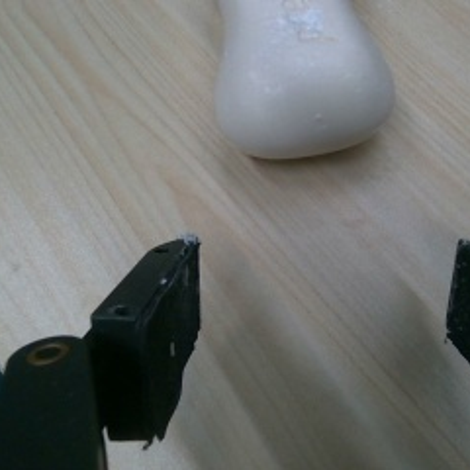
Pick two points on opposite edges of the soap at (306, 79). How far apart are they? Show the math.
Actual size ≈ 4.9 cm
Endpoints: (216, 79), (392, 79)
Size in the image = 392 - 216 = 176 px
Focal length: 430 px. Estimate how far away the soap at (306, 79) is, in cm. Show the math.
Depth = focal length * actual size / size in the image = 430 * 4.9 / 176 = 12.0 cm
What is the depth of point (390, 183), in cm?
13.4
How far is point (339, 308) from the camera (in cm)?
12.1
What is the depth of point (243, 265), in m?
0.13
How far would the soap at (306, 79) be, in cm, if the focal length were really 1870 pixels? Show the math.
Depth = focal length * actual size / size in the image = 1870 * 4.9 / 176 = 52.1 cm
